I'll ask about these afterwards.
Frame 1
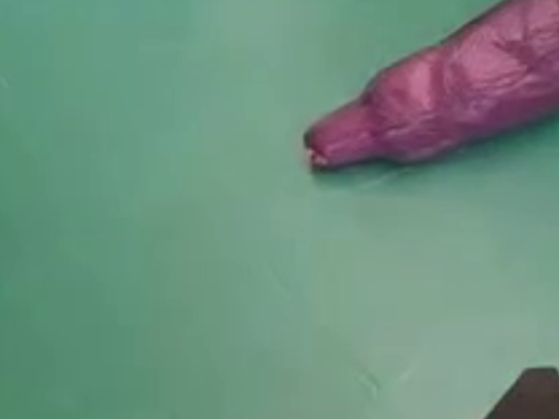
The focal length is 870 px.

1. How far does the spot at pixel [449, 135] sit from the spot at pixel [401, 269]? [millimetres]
40 millimetres
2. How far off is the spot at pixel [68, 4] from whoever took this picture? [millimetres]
312 millimetres
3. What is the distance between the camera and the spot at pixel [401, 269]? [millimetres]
242 millimetres
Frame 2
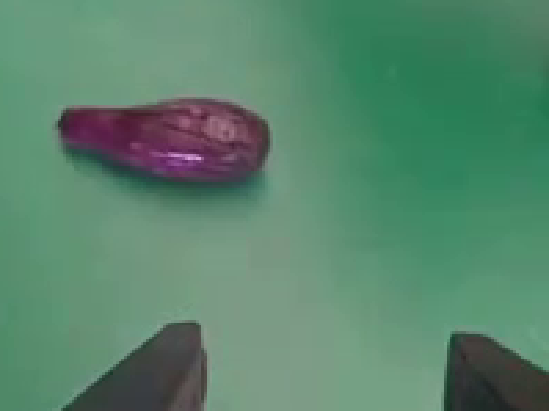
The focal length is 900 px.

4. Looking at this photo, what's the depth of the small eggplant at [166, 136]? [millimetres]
249 millimetres
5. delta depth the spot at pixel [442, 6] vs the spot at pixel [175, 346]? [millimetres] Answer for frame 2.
196 millimetres
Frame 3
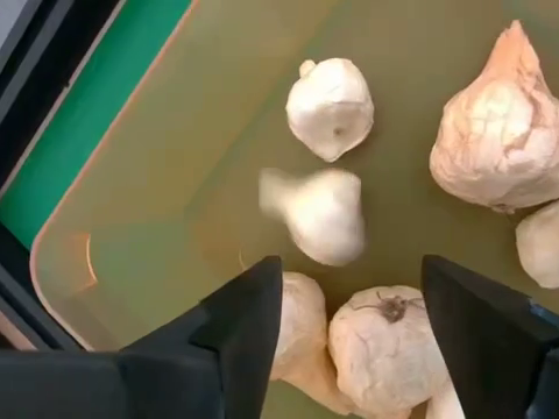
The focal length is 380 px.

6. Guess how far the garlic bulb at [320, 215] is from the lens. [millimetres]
140 millimetres
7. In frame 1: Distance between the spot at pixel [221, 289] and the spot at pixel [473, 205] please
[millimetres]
74 millimetres
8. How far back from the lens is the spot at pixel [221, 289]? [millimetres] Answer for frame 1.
249 millimetres
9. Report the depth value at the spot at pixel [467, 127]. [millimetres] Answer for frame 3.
114 millimetres
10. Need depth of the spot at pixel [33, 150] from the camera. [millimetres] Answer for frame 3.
223 millimetres
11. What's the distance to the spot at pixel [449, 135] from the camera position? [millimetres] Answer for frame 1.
245 millimetres
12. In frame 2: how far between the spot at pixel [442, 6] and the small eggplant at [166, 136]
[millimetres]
106 millimetres
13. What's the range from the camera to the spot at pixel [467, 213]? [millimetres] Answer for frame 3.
153 millimetres
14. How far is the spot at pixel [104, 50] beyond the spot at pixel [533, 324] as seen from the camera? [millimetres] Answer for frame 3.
143 millimetres
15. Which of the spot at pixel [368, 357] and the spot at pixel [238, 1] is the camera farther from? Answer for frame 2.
The spot at pixel [238, 1]
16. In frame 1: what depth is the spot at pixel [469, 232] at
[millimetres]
243 millimetres
